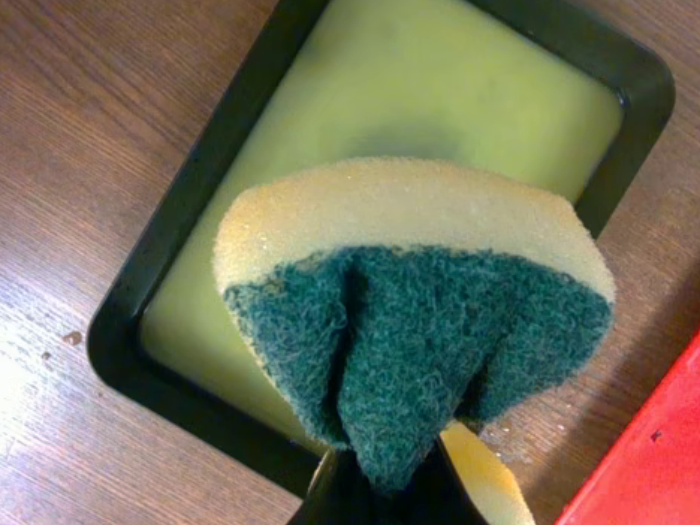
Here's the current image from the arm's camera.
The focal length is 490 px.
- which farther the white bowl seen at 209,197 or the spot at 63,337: not visible
- more remote of the sponge seen at 415,275 and the spot at 673,307: the spot at 673,307
